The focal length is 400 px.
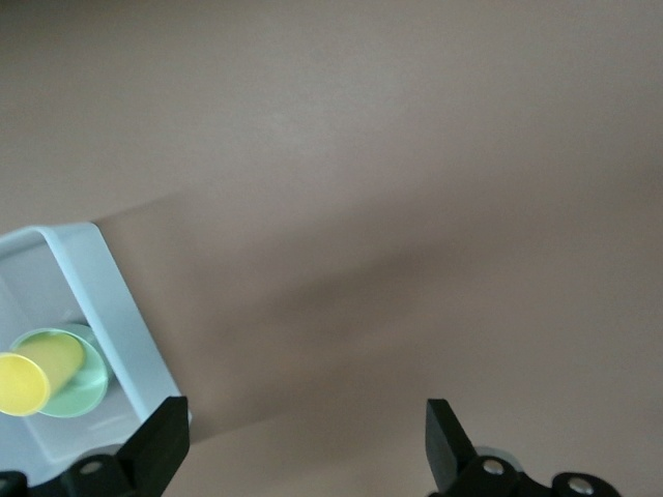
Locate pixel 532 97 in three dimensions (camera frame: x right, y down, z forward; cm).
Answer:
(23.8, -18.6, 47.8)

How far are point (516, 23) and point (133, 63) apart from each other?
0.45m

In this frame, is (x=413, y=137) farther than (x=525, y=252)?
No

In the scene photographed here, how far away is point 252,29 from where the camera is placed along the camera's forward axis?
454mm

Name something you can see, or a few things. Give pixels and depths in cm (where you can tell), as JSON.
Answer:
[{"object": "clear bin", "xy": [115, 312]}, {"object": "yellow cup", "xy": [21, 384], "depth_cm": 43.5}, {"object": "sage-green bowl", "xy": [82, 376], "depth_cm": 51.1}]

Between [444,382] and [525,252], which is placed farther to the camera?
[444,382]

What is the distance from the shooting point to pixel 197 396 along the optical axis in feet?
1.88

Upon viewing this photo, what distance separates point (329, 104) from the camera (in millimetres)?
476

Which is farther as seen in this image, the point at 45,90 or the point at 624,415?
the point at 624,415

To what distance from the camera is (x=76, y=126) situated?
0.48 metres

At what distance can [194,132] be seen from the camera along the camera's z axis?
0.48 m

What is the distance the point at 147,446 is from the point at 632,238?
609 millimetres

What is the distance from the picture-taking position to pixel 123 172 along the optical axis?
0.49 meters

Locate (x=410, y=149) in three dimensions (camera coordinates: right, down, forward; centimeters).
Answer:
(9.3, -12.7, 49.1)

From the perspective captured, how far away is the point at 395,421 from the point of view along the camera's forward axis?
0.59 m

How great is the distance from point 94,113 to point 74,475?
488 millimetres

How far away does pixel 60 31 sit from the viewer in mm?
452

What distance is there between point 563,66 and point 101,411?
0.76 meters
